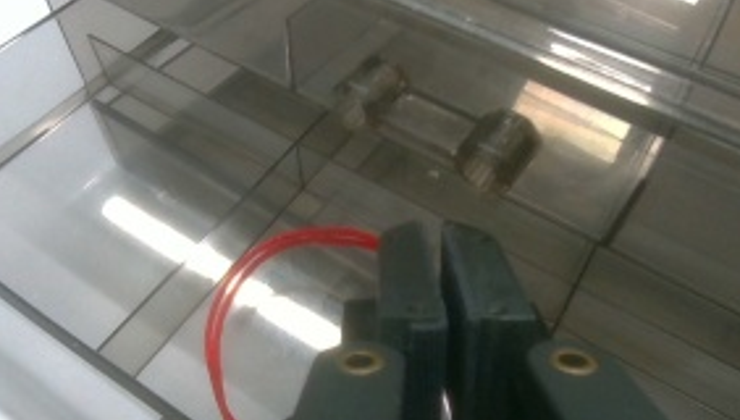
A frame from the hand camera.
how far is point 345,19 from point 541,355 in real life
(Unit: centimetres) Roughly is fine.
Approximately 7 cm.
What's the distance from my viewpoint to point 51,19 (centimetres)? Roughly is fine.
15 cm, roughly.
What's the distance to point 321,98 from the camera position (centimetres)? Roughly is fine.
About 12 cm from the camera.
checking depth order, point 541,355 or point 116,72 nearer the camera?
point 541,355
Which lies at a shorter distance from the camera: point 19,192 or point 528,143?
Point 528,143.
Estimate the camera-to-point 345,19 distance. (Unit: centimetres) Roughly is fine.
10 cm, roughly.
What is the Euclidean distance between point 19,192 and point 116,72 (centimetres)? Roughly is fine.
6 cm or so.
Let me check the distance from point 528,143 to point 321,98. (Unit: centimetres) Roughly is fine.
5 cm
